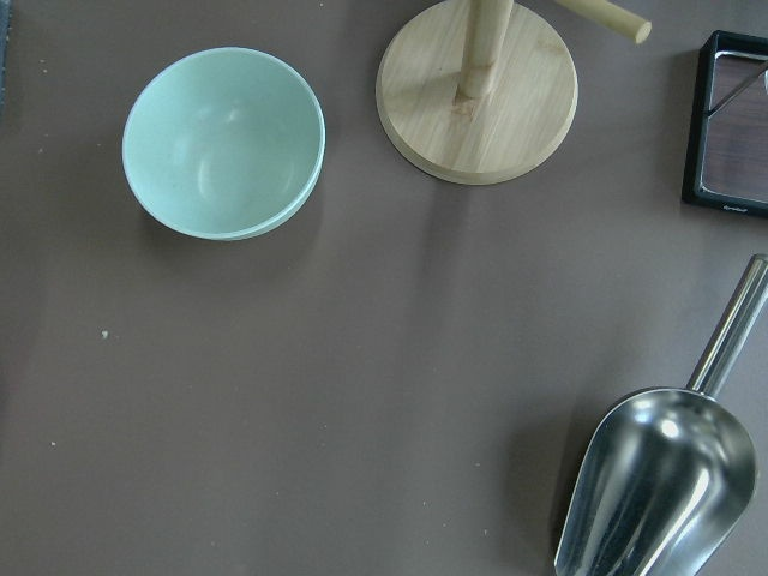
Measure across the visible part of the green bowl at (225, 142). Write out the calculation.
Real size ≈ 13.3 cm
Opposite edges: (122, 137), (324, 149)
Apparent size = √((324 − 122)² + (149 − 137)²) = 202 px
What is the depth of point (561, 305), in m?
0.390
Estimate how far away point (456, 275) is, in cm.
39.7
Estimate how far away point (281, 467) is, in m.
0.376
